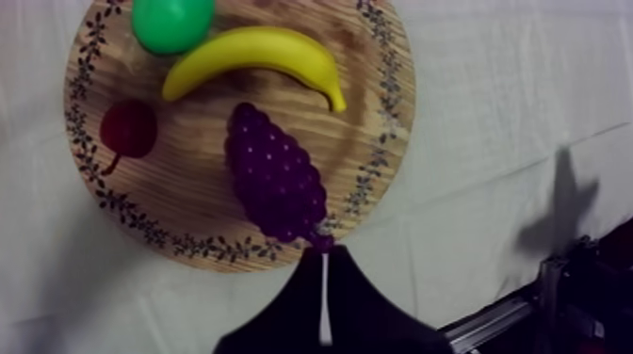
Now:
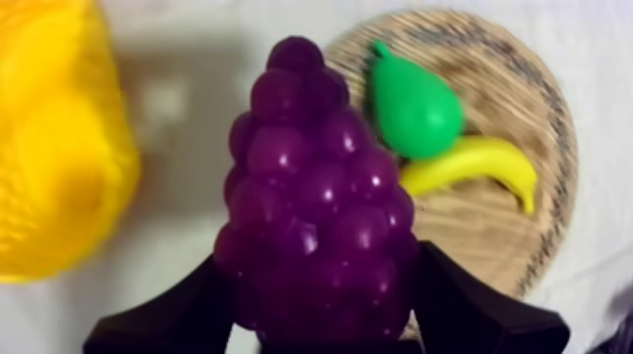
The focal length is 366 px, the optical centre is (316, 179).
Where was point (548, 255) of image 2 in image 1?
[387, 165]
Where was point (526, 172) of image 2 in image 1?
[313, 59]
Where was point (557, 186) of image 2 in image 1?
[385, 83]
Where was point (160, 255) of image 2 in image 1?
out of view
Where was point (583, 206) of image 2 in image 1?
[438, 110]
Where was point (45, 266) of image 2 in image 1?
out of view
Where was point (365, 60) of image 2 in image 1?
out of view
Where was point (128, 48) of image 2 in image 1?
out of view
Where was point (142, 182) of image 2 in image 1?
out of view
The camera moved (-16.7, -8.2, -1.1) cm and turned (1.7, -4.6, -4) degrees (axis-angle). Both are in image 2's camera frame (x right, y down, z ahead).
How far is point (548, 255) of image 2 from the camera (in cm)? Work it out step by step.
Same point in image 1: (387, 165)
Lens distortion: too large to triangulate
Estimated depth ≈ 34.3 cm
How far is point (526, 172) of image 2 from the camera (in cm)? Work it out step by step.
Same point in image 1: (313, 59)
Lens distortion: too large to triangulate
Estimated depth ≈ 29.7 cm
